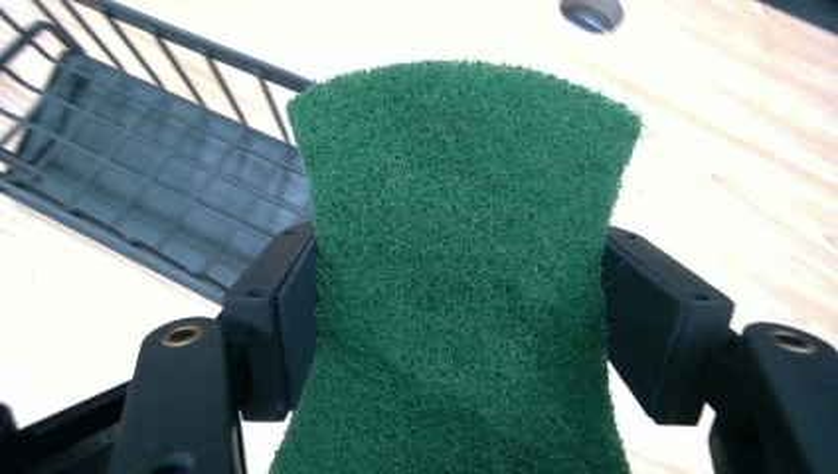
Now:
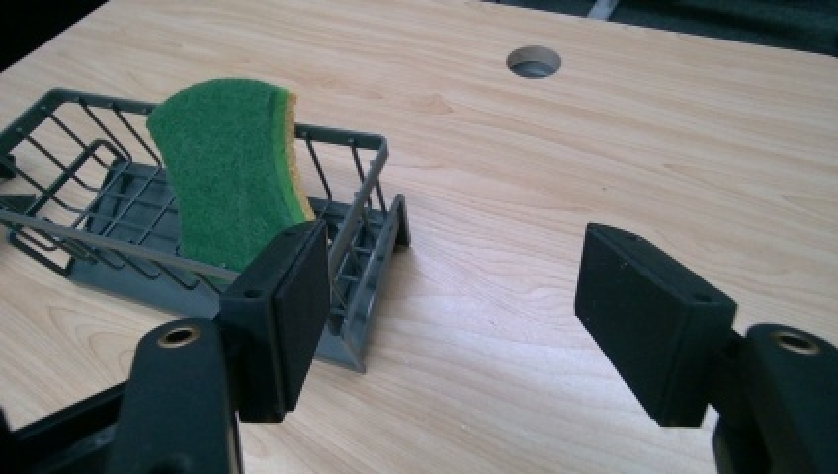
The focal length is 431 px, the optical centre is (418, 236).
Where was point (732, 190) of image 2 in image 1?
[775, 219]
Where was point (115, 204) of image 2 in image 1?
[63, 115]
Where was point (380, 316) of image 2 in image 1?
hidden
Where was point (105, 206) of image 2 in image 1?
[50, 115]
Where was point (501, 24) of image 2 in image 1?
out of view
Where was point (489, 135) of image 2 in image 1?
hidden
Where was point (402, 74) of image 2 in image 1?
out of view
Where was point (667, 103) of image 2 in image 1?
[730, 97]
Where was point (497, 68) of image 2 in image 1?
[549, 7]
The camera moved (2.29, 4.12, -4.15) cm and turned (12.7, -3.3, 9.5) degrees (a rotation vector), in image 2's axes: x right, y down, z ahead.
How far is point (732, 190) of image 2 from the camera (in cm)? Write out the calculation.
In image 1: (775, 219)
Lens distortion: small
With the camera's turn undone = (775, 219) rotated by (-12.7, 3.3, -9.5) degrees = (819, 252)
Parallax in x = 819 − 732 = 87 px
Pixels from centre = 819 − 418 = 401 px
Depth = (focal length × move right − pixels from centre × move ahead) ÷ parallax = (431 × 2.29 − 401 × (-4.15)) ÷ 87 = (986.99 − (-1664.15)) ÷ 87 = 2651.14 ÷ 87 = 30.5 cm
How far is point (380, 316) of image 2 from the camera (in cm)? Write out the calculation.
In image 1: hidden, so can't triangulate
Depth ≈ 27.4 cm
